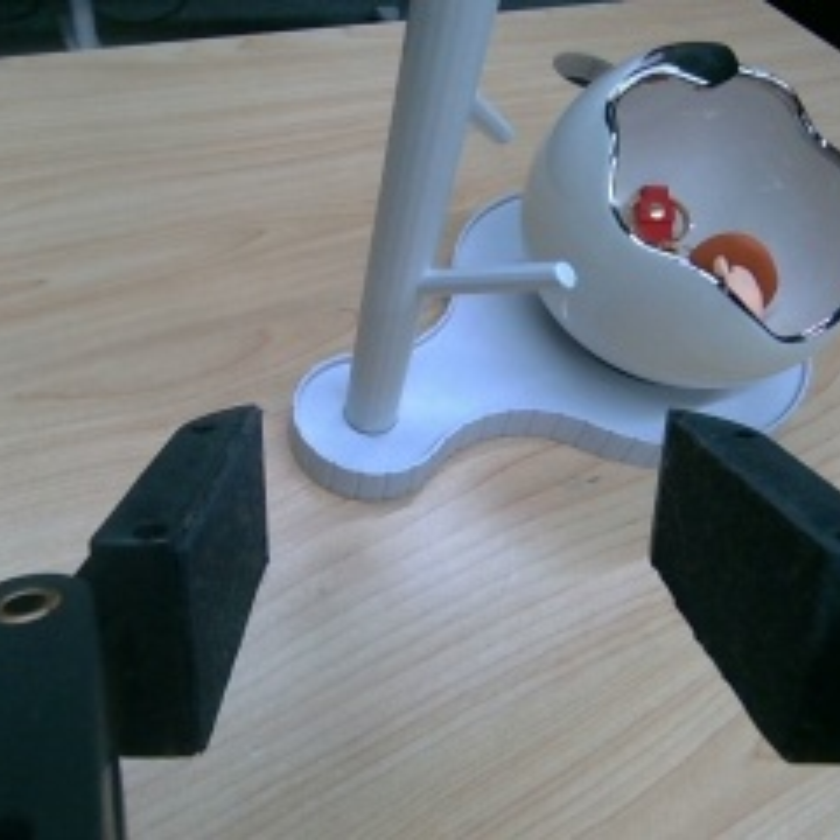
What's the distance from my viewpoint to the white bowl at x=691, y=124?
327 millimetres
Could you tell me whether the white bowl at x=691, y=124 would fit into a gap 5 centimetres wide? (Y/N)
N
